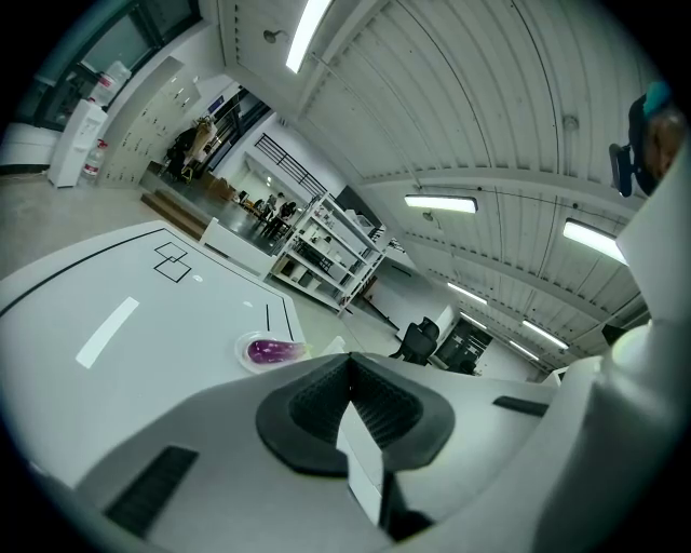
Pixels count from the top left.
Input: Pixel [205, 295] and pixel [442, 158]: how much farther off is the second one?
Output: Roughly 1.25 m.
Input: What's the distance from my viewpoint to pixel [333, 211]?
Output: Roughly 2.82 m.
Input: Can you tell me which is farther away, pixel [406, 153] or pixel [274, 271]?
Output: Pixel [274, 271].
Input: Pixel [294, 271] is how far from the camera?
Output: Roughly 2.86 m.
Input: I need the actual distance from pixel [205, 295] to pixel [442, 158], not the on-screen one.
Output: Roughly 2.42 m.
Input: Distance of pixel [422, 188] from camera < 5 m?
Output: Yes.
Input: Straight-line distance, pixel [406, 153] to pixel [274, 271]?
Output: Roughly 2.65 m.
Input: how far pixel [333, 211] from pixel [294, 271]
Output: Roughly 1.30 m.
